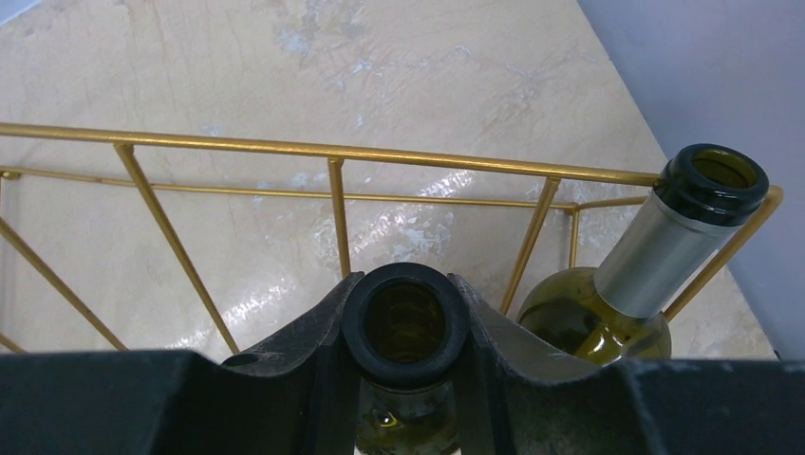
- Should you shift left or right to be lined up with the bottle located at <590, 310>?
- Right, judging by the image.
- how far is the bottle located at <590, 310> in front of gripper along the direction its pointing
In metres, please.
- The bottle located at <590, 310>: 0.016 metres.
